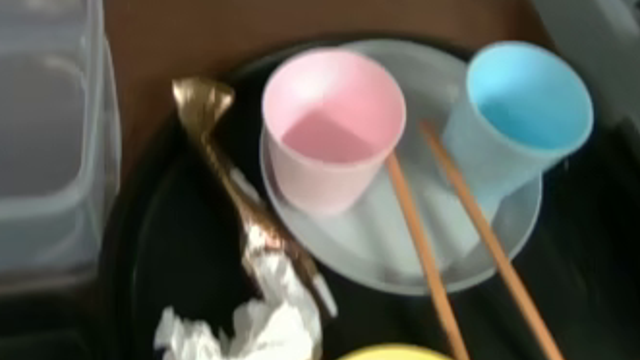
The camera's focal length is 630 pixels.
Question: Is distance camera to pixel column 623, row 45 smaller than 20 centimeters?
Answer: No.

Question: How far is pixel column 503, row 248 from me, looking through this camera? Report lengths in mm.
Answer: 402 millimeters, roughly.

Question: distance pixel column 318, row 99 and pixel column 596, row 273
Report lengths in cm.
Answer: Estimated: 21.7 centimeters.

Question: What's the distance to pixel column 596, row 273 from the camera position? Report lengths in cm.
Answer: It's 41.1 centimeters away.

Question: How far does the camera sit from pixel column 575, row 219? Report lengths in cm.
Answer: It's 42.8 centimeters away.

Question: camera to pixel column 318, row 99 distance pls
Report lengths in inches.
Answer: Looks like 14.4 inches.

